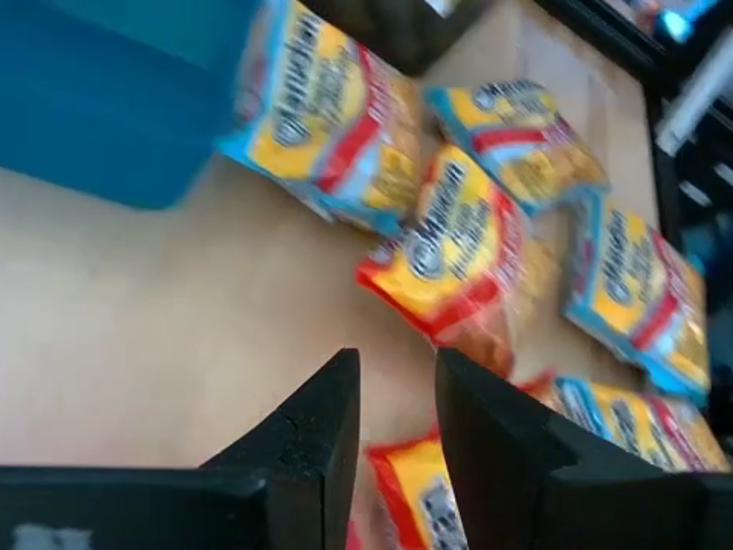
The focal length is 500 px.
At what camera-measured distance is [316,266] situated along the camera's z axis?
27.5 centimetres

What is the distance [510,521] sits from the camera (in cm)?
6.7

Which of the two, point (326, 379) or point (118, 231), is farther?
point (118, 231)

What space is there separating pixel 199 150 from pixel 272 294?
8.4 cm

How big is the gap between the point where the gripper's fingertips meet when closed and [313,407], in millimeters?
38

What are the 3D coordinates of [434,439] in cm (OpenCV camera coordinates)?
(3.0, 7.3, 22.0)

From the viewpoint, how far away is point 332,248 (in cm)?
28.6

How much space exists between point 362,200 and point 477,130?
12.5 centimetres

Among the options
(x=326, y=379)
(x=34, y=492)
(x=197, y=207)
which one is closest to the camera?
(x=34, y=492)

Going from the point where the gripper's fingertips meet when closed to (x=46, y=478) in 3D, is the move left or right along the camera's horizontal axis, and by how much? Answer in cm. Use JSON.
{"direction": "left", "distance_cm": 2.9}

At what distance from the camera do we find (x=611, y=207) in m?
0.392

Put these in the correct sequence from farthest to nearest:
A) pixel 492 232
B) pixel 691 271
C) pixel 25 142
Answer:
pixel 691 271 → pixel 492 232 → pixel 25 142

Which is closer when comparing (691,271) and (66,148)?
(66,148)

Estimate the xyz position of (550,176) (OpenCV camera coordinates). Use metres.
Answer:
(0.126, -0.068, 0.344)

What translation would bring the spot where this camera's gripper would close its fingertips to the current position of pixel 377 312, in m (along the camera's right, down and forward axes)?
(0.000, 0.001, 0.172)

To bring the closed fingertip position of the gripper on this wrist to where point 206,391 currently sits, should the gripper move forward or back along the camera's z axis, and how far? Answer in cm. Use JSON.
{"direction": "forward", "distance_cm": 10.9}

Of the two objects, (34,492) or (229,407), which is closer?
(34,492)

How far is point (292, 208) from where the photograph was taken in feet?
0.931

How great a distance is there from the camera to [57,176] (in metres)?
0.217

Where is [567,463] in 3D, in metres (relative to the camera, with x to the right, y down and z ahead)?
(0.024, 0.023, 0.060)

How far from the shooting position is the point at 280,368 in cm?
24.0

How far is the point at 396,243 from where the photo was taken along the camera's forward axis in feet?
0.825

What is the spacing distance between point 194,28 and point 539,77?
1.154 ft

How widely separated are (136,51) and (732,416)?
454mm

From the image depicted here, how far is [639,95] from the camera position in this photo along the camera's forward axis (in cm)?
59.8

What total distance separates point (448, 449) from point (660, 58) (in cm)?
67.4

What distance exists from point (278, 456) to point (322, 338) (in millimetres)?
199
